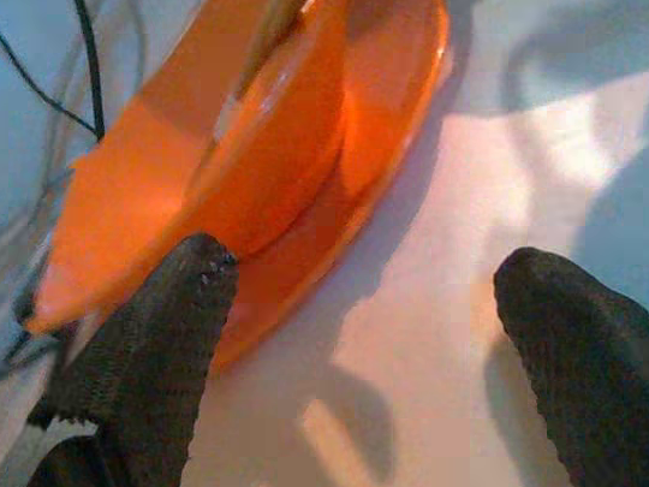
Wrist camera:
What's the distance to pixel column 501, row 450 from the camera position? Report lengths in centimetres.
9.3 cm
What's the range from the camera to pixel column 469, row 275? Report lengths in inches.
4.7 in
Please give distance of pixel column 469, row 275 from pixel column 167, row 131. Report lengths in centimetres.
18.9 cm
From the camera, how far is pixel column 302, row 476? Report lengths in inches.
4.9 in
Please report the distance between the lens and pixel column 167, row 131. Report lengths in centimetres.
25.2 cm
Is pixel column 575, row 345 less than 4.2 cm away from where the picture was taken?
No
